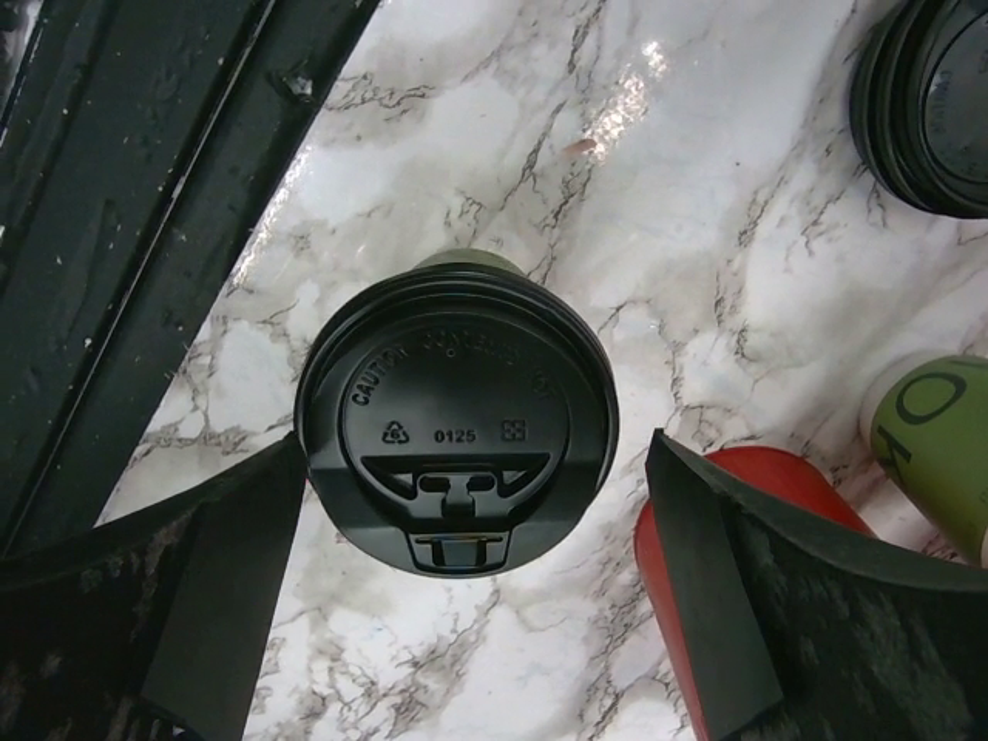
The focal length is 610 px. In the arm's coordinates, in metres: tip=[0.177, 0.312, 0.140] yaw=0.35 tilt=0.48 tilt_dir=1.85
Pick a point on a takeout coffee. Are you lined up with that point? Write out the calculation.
Takeout coffee: at (456, 417)
Spot straight below the gripper: (473, 435)
Gap right in the image ≈ -0.004 m
Gap up in the image ≈ 0.006 m
Image right, in the arm's axes = (cos(yaw), sin(yaw)) = (cos(0.35), sin(0.35)) = (0.939, 0.343)
Image up, in the arm's axes = (-sin(yaw), cos(yaw)) = (-0.343, 0.939)
Move = gap right × image right + gap up × image up = -0.004 × (0.939, 0.343) + 0.006 × (-0.343, 0.939) = (-0.006, 0.004) m
Target = tip + move = (0.177, 0.312) + (-0.006, 0.004) = (0.171, 0.316) m
Length of the move = √((-0.006)² + 0.004²) = 0.007 m
Lined up (within 0.02 m)? 0.007 < 0.02, so yes
